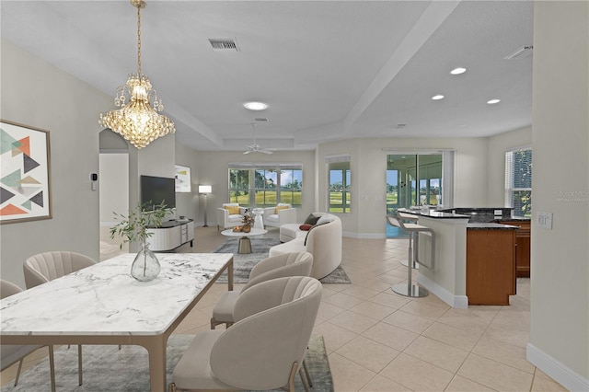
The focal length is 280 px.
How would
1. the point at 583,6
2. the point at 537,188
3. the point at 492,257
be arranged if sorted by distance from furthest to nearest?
the point at 492,257
the point at 537,188
the point at 583,6

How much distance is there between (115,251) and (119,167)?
14.6 ft

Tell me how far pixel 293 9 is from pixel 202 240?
577 cm

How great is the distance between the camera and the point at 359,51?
3162mm

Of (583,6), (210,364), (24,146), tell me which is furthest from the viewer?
(24,146)

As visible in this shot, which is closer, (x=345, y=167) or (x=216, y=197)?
(x=345, y=167)

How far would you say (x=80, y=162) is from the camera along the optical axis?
133 inches

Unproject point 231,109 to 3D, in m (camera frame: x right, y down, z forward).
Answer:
(-1.21, -1.67, 5.48)

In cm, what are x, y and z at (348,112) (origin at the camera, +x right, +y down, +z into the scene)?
(111, -172, 587)

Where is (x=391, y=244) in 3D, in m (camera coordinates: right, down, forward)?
(2.28, 1.13, 6.68)

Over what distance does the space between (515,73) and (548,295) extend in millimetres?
2675

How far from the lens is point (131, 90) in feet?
8.14

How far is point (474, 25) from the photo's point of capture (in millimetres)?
2318

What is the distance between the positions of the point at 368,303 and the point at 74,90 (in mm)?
4152

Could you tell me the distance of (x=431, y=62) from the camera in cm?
296

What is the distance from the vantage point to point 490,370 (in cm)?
203

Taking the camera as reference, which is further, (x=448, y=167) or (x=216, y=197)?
(x=216, y=197)

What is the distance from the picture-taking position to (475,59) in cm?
294

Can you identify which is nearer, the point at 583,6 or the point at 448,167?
the point at 583,6

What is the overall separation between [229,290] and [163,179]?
4.06m

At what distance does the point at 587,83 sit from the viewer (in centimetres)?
169

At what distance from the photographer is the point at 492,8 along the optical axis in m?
2.10

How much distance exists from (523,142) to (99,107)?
7.87 meters
